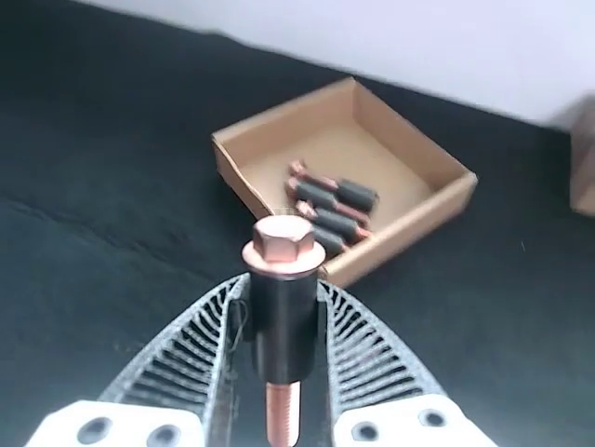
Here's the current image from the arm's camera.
Let me check the distance from the copper bolt at (281, 250) to the dark cylindrical sleeve at (281, 326). (Unit: cm)
2 cm
Is the camera closer to the spot at (470, 208) than to the copper bolt at (281, 250)?
a. No b. Yes
a
For this image, determine the depth of the dark cylindrical sleeve at (281, 326).
a. 7 cm b. 12 cm c. 4 cm d. 21 cm
b
Give me the range from the camera to the spot at (387, 20).
a. 26 cm b. 47 cm c. 87 cm d. 159 cm
b
Am I right that the spot at (162, 249) is closer to the camera than the spot at (500, 104), or not?
a. No b. Yes
b
Tell me how far into the scene the spot at (211, 112) sits, measured from the camera.
a. 224 cm b. 49 cm c. 105 cm
b
